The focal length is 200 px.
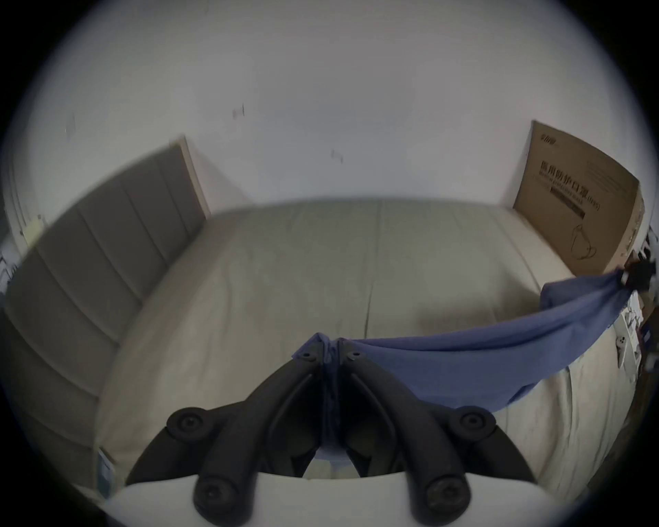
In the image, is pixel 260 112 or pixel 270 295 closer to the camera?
pixel 270 295

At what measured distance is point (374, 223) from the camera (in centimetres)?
56.3

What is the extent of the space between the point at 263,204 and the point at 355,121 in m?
0.47

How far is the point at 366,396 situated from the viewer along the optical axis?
0.213 feet

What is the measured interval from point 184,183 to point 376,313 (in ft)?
2.54

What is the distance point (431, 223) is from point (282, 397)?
0.62 meters

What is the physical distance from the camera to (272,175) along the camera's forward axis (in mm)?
669

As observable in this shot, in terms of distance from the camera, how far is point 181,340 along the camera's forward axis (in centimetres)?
30.0

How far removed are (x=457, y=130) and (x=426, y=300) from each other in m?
0.65

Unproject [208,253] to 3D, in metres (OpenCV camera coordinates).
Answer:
(-0.365, -0.035, 0.517)

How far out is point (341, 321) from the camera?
1.081 feet

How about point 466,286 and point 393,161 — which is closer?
point 466,286

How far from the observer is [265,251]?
49.5cm

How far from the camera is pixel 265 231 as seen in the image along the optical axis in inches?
22.47

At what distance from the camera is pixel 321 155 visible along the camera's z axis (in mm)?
621

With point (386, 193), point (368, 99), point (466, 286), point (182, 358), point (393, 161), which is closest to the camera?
point (182, 358)

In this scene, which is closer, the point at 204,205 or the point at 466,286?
the point at 466,286

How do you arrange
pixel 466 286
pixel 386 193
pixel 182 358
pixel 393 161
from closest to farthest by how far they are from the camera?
1. pixel 182 358
2. pixel 466 286
3. pixel 393 161
4. pixel 386 193

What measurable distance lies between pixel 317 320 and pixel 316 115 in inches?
24.44

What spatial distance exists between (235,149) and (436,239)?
0.74 meters

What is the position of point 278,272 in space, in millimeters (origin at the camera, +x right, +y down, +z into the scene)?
(-116, 19, 430)

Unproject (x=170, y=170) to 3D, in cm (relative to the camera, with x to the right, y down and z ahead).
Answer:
(-55.4, -32.9, 47.6)

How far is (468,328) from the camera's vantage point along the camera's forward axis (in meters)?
0.29
